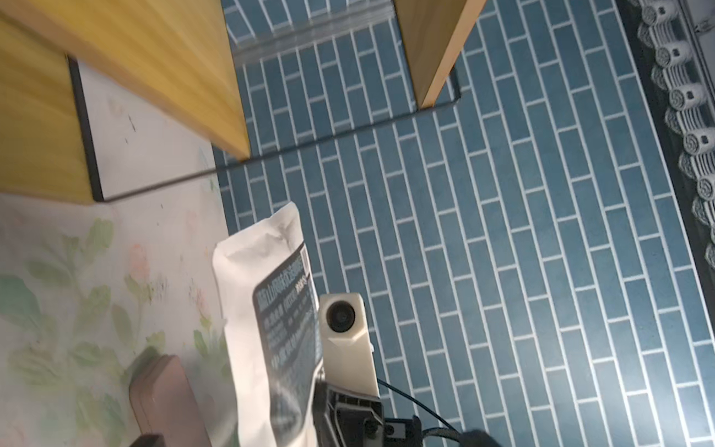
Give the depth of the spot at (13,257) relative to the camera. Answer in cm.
About 24.9 centimetres
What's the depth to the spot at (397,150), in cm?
About 75.7 centimetres
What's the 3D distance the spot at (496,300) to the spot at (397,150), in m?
About 0.329 metres
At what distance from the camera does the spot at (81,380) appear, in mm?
About 292 millimetres
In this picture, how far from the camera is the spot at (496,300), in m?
About 0.746 metres
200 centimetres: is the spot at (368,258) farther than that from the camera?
No
